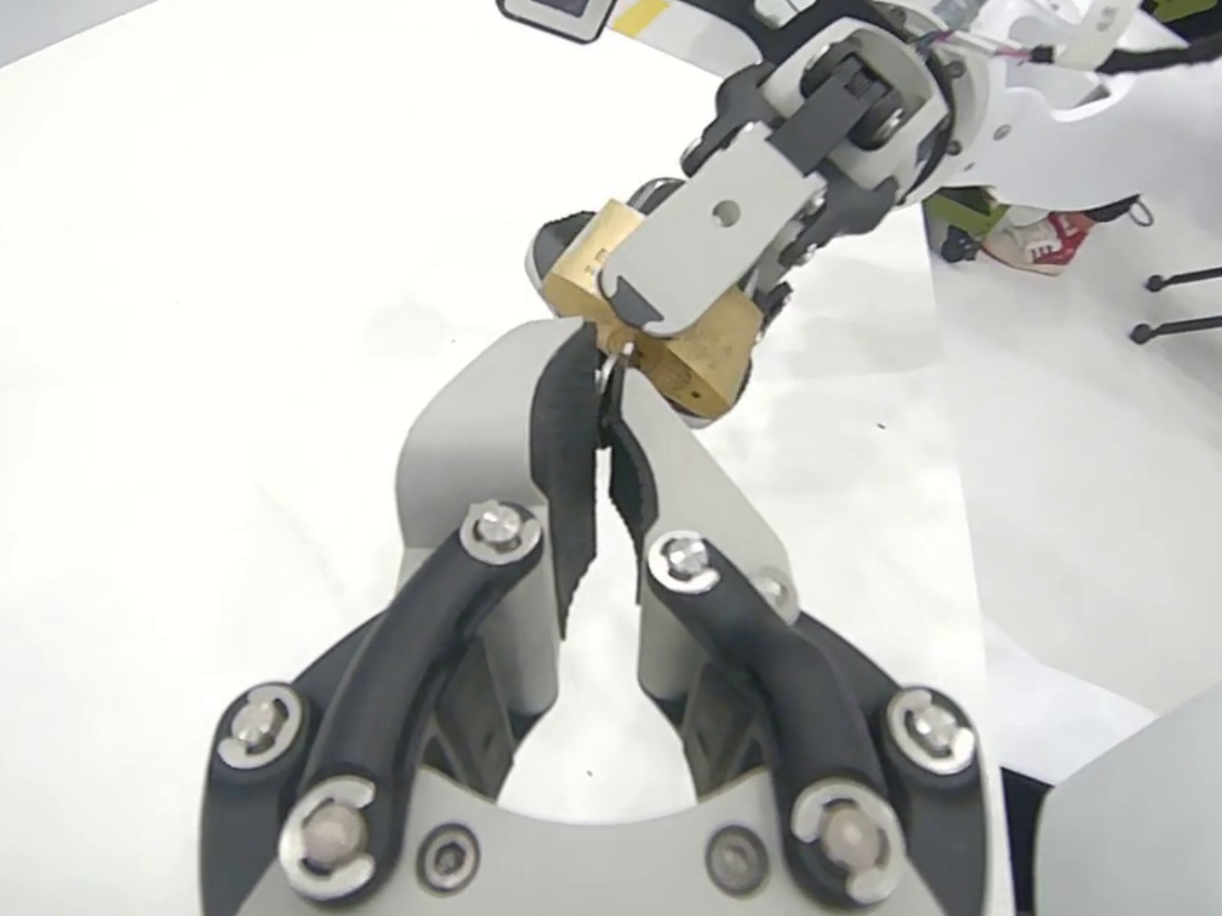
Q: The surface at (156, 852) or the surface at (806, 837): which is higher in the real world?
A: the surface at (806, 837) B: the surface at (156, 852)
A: A
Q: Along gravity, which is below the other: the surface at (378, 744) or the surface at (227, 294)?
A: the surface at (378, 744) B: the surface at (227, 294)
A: B
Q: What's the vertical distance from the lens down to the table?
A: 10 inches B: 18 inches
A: A
